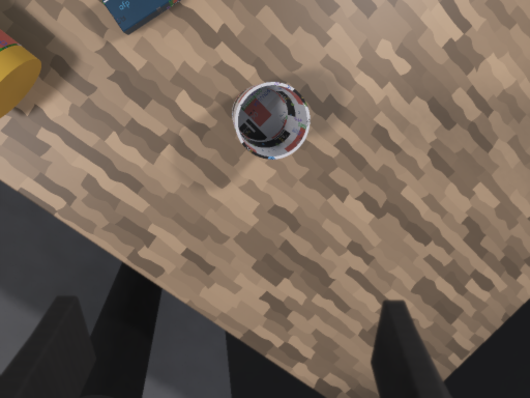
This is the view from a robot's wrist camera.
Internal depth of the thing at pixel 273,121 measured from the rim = 7.3 cm
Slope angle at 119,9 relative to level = 0°
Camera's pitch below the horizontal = 71°
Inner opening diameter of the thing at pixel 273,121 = 5.7 cm
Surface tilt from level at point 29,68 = 90°
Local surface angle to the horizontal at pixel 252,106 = 0°
